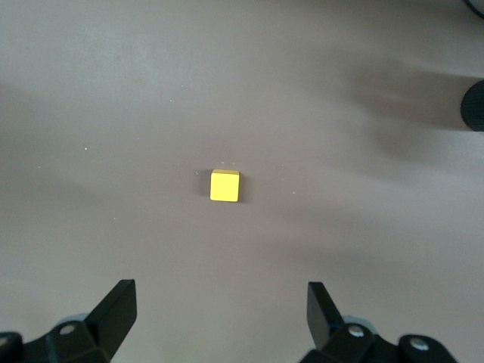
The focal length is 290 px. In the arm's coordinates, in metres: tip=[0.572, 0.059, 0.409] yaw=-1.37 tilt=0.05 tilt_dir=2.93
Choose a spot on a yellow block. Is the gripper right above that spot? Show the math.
Yellow block: pixel (224, 184)
Going straight down, the gripper lands at: (240, 179)
Gap right in the picture ≈ -0.028 m
Gap up in the picture ≈ -0.001 m
Picture right, in the arm's axes = (cos(yaw), sin(yaw)) = (cos(-1.37), sin(-1.37)) = (0.199, -0.980)
Picture up, in the arm's axes = (-sin(yaw), cos(yaw)) = (0.980, 0.199)
Move = gap right × picture right + gap up × picture up = -0.028 × (0.199, -0.980) + (-0.001) × (0.980, 0.199) = (-0.007, 0.027) m
Goal = tip + move = (0.572, 0.059) + (-0.007, 0.027) = (0.565, 0.086) m
Distance to move = √((-0.007)² + 0.027²) = 0.028 m
Lined up (within 0.02 m)? 0.028 ≥ 0.02, so no
